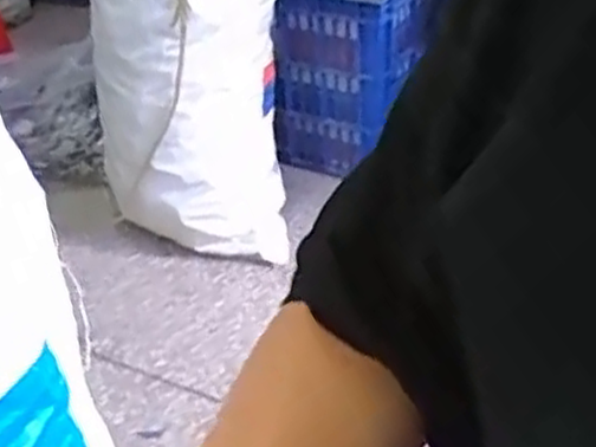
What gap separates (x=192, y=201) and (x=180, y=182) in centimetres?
4.5

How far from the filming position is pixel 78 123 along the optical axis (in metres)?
1.932

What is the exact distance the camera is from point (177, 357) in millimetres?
1526

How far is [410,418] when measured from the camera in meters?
0.392

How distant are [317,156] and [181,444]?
0.807m

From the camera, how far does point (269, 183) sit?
1.723 metres

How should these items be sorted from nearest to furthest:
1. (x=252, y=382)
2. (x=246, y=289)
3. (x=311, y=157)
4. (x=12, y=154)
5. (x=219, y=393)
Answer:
(x=252, y=382), (x=12, y=154), (x=219, y=393), (x=246, y=289), (x=311, y=157)

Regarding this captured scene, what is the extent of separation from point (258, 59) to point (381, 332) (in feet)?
4.433

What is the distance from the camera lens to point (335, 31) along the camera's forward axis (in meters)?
1.749

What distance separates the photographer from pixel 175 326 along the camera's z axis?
1587 millimetres

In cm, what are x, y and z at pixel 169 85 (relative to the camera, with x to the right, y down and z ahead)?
(-23.1, -24.8, 158.6)

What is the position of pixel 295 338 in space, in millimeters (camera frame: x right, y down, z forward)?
(-2, 49, 385)

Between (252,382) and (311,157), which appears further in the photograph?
(311,157)

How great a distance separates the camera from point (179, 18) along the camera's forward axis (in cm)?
145.3

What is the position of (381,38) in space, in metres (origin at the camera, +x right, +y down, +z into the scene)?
(0.163, -0.363, 1.752)

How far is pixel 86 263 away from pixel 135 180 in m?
0.292

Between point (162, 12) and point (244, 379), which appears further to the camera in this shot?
point (162, 12)

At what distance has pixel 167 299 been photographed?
1655 millimetres

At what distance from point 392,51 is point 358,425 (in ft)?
4.838

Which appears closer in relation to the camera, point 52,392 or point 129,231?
point 52,392

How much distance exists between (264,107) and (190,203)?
228 millimetres

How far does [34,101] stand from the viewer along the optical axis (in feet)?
6.361

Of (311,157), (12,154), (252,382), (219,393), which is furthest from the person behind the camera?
(311,157)
